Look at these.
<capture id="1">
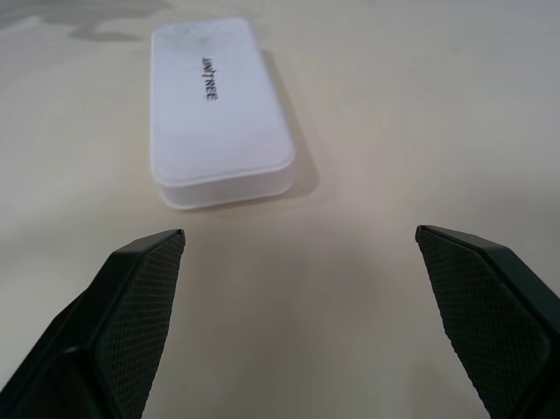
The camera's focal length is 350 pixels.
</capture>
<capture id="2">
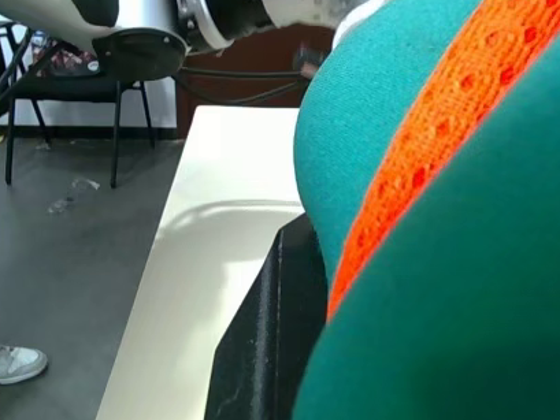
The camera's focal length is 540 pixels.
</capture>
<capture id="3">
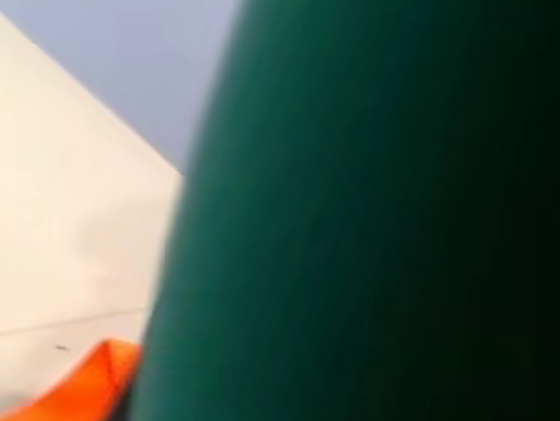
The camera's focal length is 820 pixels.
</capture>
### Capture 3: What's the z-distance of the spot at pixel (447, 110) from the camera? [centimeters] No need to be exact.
5 centimeters

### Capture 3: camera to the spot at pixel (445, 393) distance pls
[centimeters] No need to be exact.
5 centimeters

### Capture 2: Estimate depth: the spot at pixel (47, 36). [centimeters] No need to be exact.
36 centimeters

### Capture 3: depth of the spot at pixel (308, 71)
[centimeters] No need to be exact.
5 centimeters

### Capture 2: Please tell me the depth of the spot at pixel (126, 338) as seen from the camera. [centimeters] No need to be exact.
35 centimeters

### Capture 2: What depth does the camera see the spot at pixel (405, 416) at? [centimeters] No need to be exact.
5 centimeters

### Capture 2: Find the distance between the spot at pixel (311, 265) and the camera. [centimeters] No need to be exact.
7 centimeters

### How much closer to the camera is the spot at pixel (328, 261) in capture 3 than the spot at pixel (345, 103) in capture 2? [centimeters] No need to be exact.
2 centimeters

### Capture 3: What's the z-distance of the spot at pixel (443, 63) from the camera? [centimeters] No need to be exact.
5 centimeters

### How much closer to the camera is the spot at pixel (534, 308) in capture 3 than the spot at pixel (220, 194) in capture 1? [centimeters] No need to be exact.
11 centimeters

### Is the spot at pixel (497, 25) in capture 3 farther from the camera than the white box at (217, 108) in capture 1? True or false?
False

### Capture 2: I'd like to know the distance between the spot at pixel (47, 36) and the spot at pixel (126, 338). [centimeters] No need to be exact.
21 centimeters

